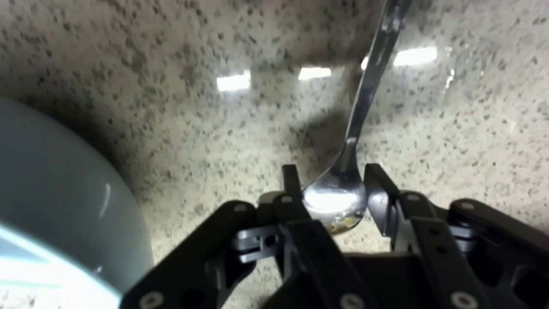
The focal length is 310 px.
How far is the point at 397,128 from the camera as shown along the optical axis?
7.02 inches

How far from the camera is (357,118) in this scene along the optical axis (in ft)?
0.516

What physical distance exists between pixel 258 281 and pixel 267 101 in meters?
0.188

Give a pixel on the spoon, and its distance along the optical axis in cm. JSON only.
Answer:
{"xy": [362, 107], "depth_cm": 15.5}

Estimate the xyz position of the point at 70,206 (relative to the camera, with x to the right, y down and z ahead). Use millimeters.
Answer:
(-64, 16, 97)

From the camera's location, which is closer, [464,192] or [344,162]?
[344,162]

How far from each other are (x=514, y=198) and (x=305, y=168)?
0.474 ft

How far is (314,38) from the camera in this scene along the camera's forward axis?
0.147 metres

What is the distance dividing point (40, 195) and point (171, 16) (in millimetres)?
93

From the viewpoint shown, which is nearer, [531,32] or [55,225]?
[55,225]

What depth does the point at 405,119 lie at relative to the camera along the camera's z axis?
6.88 inches

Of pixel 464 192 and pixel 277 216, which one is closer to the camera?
pixel 277 216

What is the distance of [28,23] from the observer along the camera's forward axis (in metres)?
0.145

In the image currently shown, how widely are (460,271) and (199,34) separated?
5.39 inches

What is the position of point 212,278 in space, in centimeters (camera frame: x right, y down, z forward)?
(-1.9, 3.6, 9.3)

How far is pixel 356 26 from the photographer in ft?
0.472

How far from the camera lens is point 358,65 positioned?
155 mm

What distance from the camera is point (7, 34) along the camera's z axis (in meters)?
0.149

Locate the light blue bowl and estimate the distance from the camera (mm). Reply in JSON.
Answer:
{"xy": [68, 176], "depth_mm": 104}
